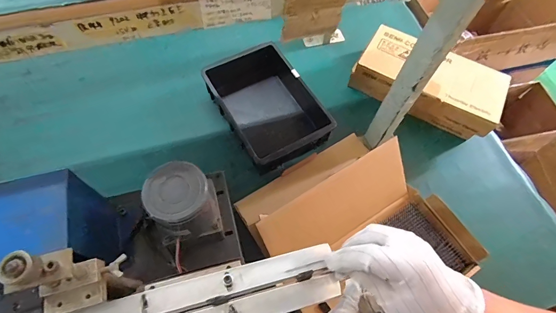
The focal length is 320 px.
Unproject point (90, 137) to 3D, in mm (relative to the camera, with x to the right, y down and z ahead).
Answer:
(-498, -52, 857)

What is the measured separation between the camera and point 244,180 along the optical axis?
748mm

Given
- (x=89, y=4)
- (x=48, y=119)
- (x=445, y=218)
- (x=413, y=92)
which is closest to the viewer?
(x=89, y=4)

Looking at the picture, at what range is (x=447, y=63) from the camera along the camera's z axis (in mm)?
773

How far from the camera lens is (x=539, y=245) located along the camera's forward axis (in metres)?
0.688

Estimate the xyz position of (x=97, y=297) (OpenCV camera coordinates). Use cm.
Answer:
(-16.9, 13.2, 30.3)

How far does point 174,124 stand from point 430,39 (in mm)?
715

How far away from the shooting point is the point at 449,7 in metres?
0.443

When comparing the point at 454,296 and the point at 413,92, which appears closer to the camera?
the point at 454,296

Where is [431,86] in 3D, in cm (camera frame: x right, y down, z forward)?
(34.9, -15.8, 73.3)

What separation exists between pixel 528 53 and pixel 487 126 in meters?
0.836

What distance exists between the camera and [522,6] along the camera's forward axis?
146.1cm

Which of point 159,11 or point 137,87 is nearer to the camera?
point 159,11

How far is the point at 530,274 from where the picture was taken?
0.670 m

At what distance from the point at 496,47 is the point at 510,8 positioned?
0.473 meters

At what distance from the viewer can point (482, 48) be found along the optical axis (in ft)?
3.855

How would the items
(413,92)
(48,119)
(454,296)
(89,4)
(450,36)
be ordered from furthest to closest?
(48,119) > (413,92) > (450,36) > (89,4) > (454,296)

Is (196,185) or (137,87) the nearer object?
(196,185)

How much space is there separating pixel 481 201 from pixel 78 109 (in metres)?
1.027

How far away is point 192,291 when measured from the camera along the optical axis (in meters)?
0.327

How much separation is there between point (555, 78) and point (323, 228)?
213.1 centimetres

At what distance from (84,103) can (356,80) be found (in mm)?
723

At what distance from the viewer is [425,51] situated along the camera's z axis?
1.690 feet
